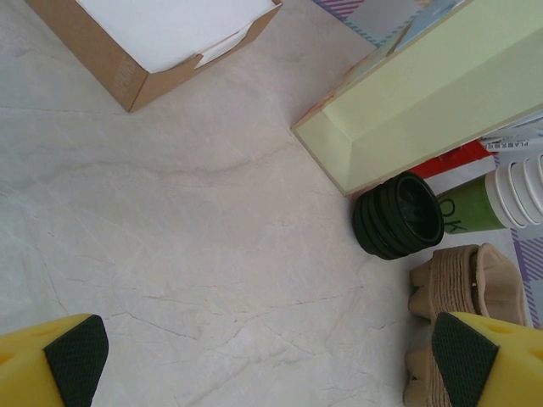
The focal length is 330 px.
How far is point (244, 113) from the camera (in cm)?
36.5
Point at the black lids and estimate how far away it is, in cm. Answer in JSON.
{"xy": [399, 214], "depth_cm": 35.3}
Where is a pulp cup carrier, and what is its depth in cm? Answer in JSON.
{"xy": [462, 284], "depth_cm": 36.3}
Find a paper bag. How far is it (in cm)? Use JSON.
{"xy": [424, 102], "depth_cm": 29.7}
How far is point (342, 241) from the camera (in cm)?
39.4
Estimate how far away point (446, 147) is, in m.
0.307
